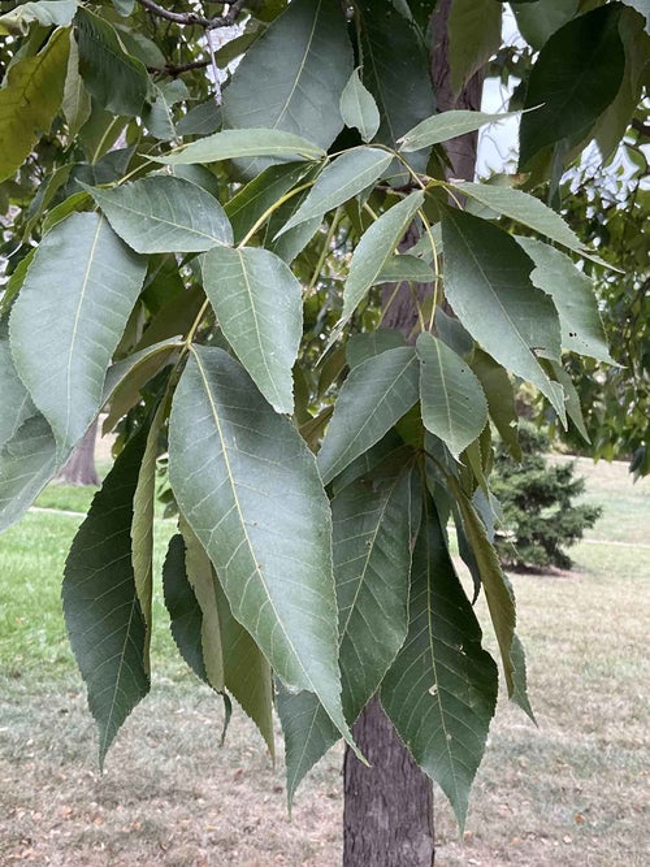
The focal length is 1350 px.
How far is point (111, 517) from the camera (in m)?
0.563
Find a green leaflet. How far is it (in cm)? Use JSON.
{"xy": [259, 519], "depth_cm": 54.3}
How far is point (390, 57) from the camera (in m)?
0.601
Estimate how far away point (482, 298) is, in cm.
55.6
